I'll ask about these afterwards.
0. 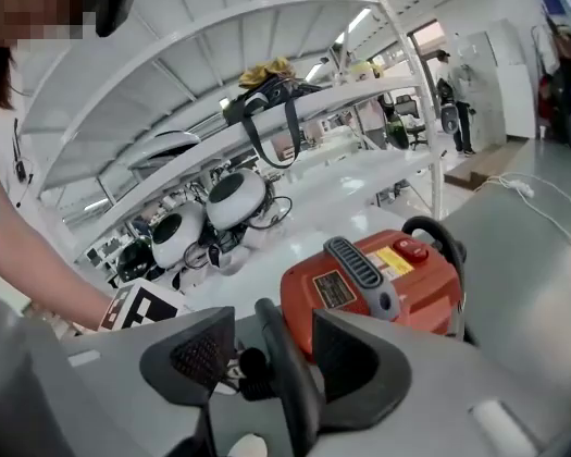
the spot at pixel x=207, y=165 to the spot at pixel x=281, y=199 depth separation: 8.0 in
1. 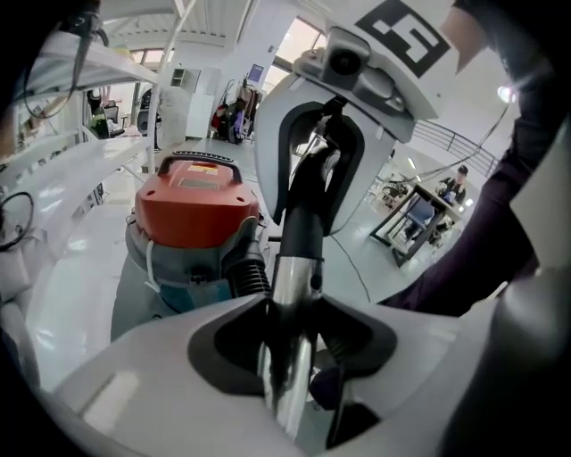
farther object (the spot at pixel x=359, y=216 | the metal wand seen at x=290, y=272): the spot at pixel x=359, y=216
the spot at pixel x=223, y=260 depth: 6.6 in
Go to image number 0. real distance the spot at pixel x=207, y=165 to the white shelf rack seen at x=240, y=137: 25.3 in
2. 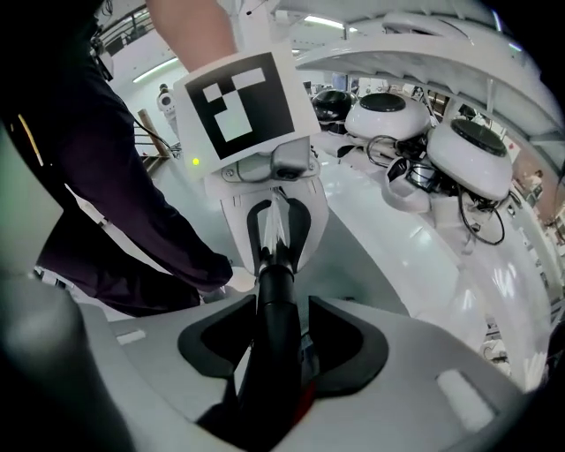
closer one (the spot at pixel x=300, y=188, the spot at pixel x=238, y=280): the spot at pixel x=300, y=188
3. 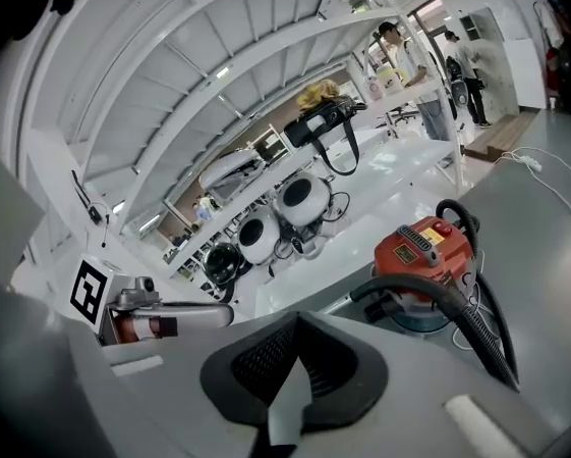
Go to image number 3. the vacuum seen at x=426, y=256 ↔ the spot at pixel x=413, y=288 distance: 3.4 in
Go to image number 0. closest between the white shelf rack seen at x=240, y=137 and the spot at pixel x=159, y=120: the white shelf rack seen at x=240, y=137
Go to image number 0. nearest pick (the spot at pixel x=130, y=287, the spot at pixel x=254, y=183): the spot at pixel x=130, y=287
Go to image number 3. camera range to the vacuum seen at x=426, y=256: 10.4 in
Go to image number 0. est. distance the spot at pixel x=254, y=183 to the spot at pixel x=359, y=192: 16.5 in
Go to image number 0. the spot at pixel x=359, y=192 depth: 24.3 in
